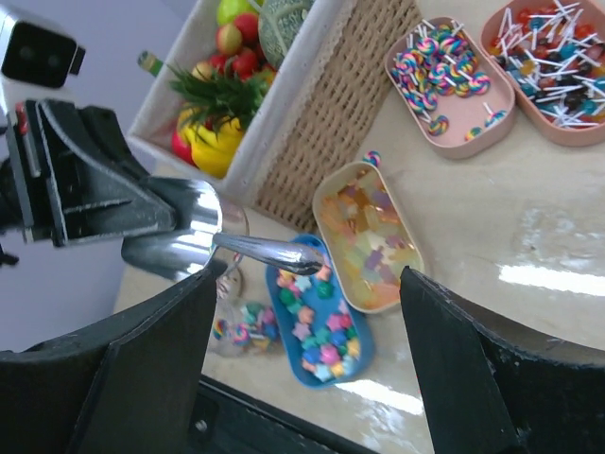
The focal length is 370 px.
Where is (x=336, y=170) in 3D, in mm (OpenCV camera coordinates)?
(36, -86, 514)

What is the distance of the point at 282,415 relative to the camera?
49.0 centimetres

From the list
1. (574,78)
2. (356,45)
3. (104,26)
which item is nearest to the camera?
(574,78)

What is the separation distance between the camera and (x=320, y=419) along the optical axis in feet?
1.512

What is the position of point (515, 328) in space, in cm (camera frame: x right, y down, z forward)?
(4.7, 2.2, 8.5)

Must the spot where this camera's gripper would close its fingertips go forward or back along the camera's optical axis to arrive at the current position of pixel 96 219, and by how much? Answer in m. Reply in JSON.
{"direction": "forward", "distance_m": 0.108}

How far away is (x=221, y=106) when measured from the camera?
418mm

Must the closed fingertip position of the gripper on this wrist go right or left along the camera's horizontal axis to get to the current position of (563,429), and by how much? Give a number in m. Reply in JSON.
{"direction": "right", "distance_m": 0.039}

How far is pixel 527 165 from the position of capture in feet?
1.327

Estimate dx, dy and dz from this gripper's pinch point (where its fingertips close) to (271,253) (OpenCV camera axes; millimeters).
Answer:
(-15, -9, 7)

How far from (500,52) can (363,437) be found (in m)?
0.476

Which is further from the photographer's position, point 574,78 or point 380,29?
point 380,29

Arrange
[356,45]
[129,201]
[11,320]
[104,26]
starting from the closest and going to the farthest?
[129,201]
[356,45]
[11,320]
[104,26]

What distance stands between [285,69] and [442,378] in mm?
360

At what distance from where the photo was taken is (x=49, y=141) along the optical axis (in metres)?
0.246

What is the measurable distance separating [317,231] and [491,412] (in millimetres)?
462

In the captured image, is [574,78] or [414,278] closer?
[414,278]

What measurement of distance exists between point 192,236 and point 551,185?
36.6 cm

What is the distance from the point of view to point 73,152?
0.826ft

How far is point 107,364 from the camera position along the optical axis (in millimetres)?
69

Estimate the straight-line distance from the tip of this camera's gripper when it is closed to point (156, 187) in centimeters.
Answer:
14.6

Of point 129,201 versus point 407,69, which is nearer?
point 129,201

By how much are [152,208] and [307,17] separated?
0.274 meters

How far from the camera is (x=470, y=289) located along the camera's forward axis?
40.5 centimetres

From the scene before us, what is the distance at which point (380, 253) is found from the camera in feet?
1.534

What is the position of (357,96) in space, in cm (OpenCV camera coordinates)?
(6.2, -17.6, 48.2)

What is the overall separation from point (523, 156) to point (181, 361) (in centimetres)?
42.5
